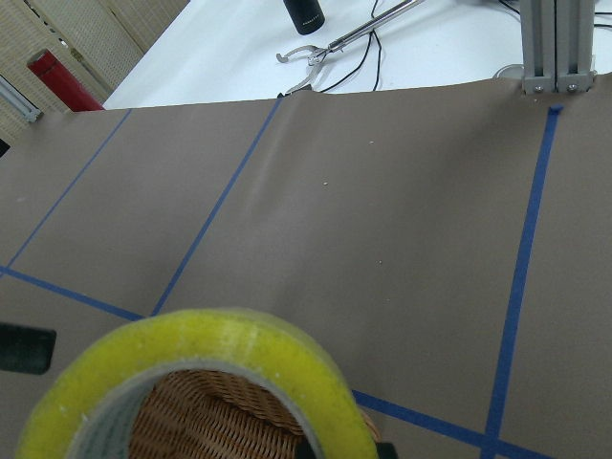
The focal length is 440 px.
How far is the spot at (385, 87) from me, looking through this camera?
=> 30.1 in from the camera.
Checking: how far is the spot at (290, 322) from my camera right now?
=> Its depth is about 18.0 in.
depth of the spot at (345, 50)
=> 34.7 in.
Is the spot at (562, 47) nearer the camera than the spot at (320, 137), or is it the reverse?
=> The spot at (562, 47) sits closer.
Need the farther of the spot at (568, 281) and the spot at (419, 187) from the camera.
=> Looks like the spot at (419, 187).
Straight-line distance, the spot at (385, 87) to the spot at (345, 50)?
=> Around 6.8 in, point to point.
